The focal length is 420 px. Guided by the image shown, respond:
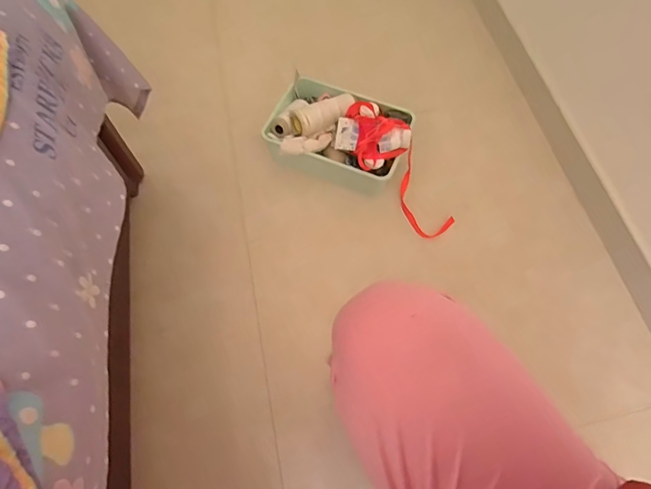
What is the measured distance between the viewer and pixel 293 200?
38.14 inches

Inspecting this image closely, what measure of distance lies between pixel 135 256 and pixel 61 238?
0.44 m

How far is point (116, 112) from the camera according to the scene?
1.04 metres

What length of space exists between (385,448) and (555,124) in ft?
3.23

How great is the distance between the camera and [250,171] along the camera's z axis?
1.01 m

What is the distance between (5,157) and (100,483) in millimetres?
356

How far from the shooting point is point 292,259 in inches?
36.30

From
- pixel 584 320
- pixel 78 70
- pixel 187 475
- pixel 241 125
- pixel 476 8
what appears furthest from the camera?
pixel 476 8

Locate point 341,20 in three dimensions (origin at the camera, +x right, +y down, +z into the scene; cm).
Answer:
(4.8, -65.4, 122.4)

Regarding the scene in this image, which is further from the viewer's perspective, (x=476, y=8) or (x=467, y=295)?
(x=476, y=8)

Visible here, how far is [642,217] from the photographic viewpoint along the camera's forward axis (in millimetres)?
823

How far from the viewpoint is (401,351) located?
1.063 ft

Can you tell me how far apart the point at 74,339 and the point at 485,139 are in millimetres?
995

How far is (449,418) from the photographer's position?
0.32 metres

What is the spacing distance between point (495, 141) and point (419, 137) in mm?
192

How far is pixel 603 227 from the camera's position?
36.14 inches

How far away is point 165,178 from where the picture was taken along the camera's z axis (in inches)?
40.29

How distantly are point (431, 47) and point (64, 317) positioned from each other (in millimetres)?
1137

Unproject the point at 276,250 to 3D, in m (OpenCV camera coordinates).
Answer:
(-0.108, 0.013, 0.935)

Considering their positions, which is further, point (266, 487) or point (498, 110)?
point (498, 110)

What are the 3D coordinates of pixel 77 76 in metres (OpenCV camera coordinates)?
(-0.352, -0.239, 0.605)

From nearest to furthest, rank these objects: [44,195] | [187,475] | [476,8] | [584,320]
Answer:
[44,195]
[187,475]
[584,320]
[476,8]

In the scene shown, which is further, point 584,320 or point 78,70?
point 584,320
